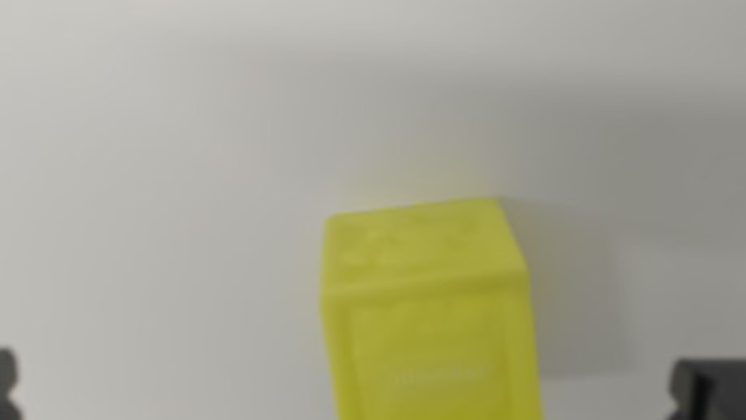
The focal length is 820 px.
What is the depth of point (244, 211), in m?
0.26
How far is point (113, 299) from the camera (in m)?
0.27
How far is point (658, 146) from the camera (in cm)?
25.1
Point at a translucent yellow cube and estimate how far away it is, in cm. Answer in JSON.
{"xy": [426, 281], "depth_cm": 21.0}
